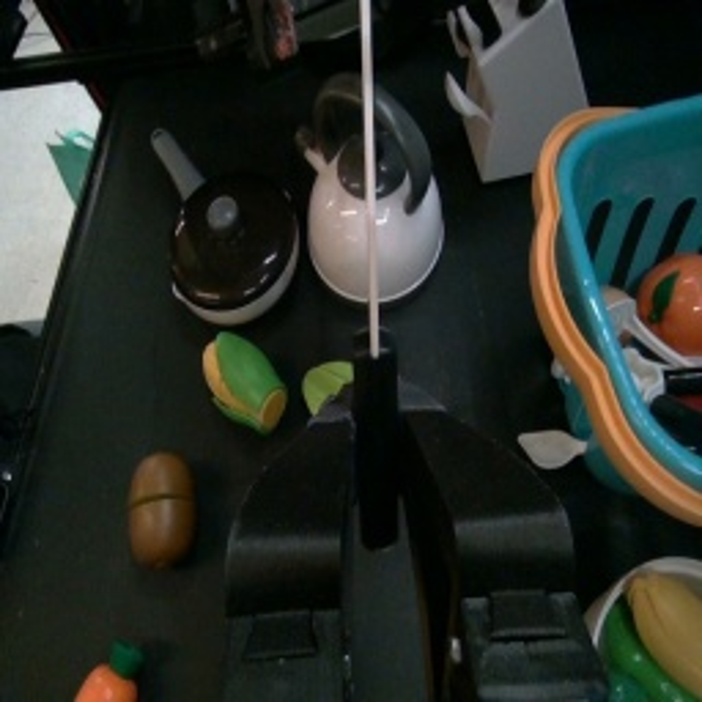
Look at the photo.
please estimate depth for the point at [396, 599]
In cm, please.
~29.1 cm
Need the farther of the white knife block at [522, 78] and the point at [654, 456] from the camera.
the white knife block at [522, 78]
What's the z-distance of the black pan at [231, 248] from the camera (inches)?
~14.3 in
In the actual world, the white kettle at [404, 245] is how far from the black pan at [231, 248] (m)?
~0.145 m
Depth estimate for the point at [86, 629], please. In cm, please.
~29.8 cm
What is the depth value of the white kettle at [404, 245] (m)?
~0.350 m
